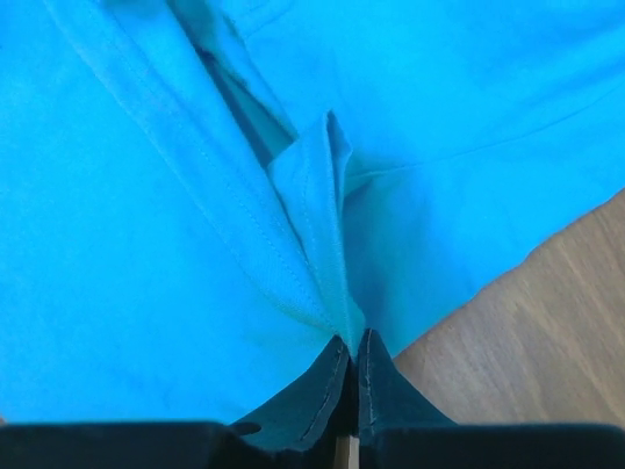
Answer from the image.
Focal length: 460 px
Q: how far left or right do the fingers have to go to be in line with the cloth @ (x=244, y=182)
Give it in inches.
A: left by 1.7 inches
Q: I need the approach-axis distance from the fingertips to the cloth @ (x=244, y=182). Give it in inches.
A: 2.3 inches
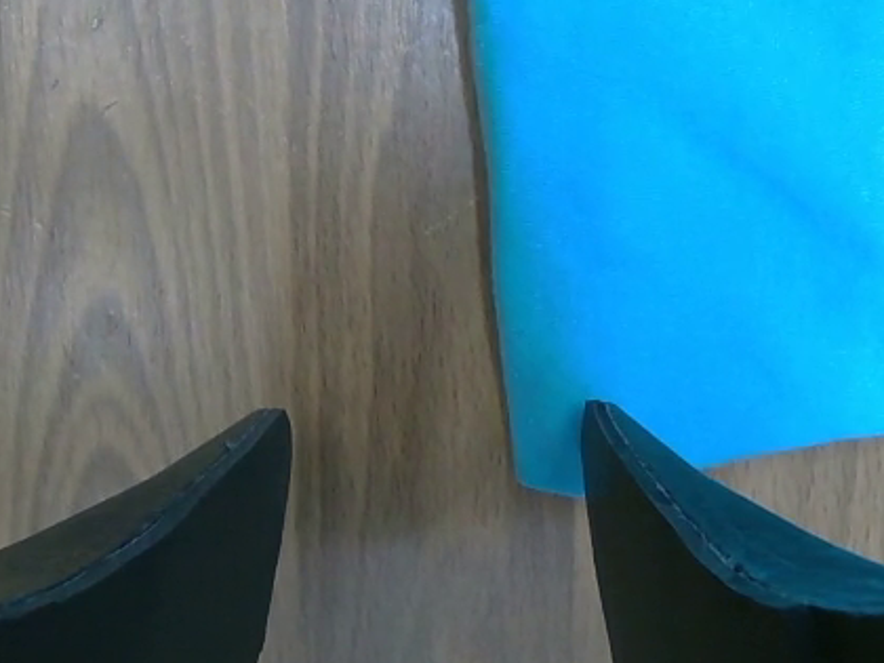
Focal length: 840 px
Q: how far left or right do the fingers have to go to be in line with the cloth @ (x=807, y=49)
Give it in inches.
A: right by 2.8 inches
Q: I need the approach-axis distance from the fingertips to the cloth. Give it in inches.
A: 2.4 inches
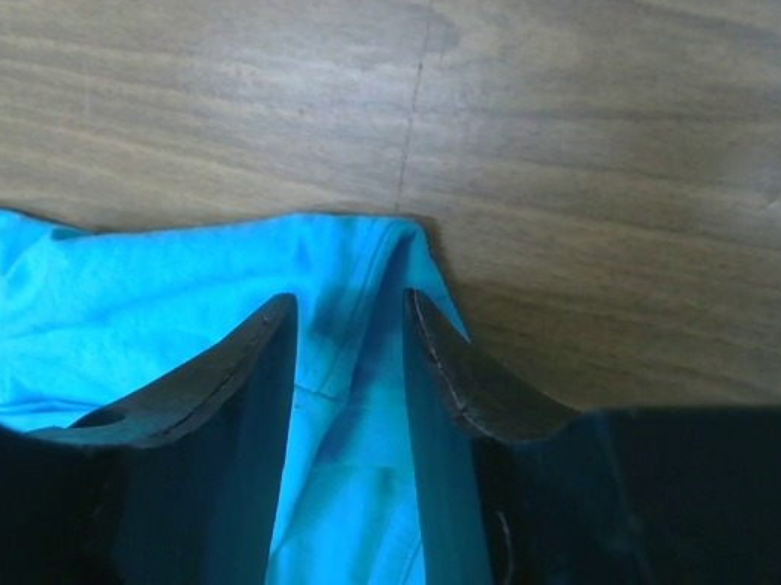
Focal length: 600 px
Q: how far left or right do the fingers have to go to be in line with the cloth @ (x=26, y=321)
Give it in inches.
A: left by 4.8 inches
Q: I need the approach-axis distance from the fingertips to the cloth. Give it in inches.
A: 1.3 inches
